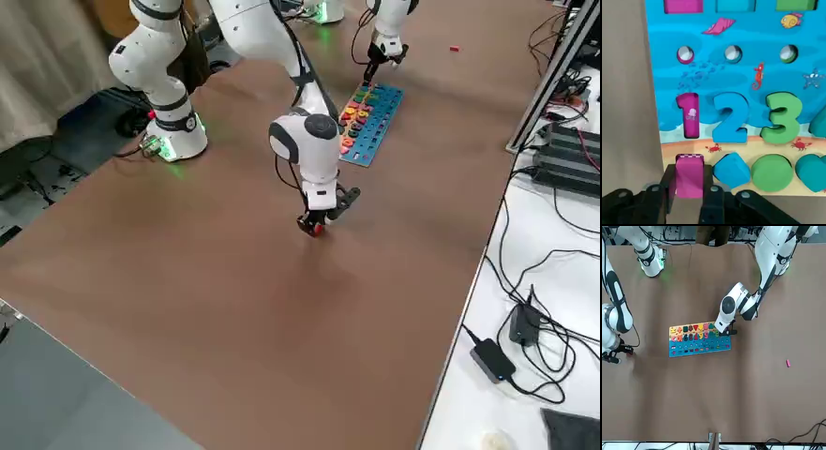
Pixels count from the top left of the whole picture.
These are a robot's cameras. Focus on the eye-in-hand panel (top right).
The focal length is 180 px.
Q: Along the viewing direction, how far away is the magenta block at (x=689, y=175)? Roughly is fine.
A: 15 centimetres.
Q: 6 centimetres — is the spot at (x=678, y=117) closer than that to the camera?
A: No.
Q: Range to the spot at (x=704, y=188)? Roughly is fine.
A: 11 centimetres.
